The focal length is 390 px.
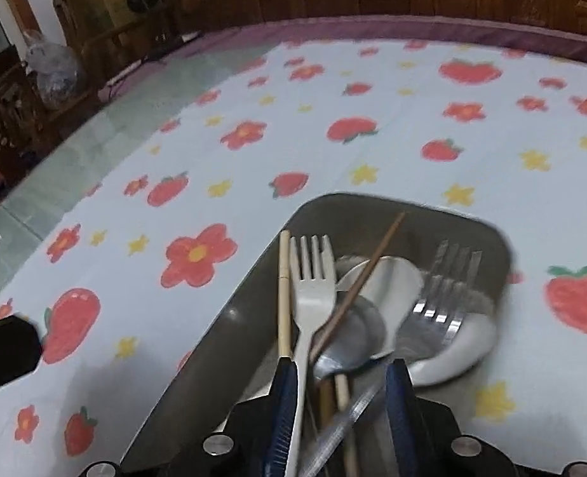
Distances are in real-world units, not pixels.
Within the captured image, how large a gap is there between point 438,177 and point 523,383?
0.181 metres

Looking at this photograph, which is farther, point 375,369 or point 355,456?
point 375,369

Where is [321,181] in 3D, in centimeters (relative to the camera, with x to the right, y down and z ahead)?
(2.3, -4.8, 33.3)

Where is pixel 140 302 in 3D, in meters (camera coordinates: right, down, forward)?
(-0.123, 0.048, 0.293)

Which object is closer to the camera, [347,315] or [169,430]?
[169,430]

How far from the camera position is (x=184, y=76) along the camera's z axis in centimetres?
72.7

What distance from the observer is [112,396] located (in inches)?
9.30

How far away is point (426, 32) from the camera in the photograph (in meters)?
0.895

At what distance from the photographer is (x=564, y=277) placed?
20.1cm

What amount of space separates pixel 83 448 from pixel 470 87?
50.5 centimetres

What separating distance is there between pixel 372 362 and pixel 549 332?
0.104m

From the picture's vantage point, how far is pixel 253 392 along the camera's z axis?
21.0 cm

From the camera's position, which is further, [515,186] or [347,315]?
[515,186]

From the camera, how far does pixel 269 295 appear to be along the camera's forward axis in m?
0.217

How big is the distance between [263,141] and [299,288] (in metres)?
0.255

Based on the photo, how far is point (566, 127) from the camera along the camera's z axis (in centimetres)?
30.4

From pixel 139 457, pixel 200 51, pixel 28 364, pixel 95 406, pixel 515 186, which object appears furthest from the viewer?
pixel 200 51

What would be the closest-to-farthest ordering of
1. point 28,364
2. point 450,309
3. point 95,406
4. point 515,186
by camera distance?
point 28,364 → point 450,309 → point 95,406 → point 515,186

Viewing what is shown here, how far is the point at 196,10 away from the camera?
5.231ft

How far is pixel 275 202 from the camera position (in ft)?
1.081

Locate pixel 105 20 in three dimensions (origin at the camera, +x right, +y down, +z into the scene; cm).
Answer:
(-90.9, -103.5, 148.0)

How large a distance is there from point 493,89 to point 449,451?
0.429 m

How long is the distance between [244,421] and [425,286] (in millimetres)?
131
